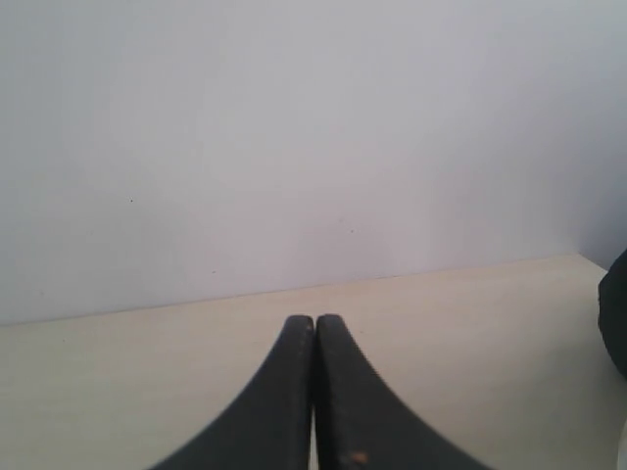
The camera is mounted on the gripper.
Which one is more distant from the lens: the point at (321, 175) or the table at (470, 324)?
Between the point at (321, 175) and the table at (470, 324), the one lying at greater depth is the point at (321, 175).
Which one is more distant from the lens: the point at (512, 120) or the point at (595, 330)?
Between the point at (512, 120) and the point at (595, 330), the one lying at greater depth is the point at (512, 120).
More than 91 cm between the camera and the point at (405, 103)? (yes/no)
No.
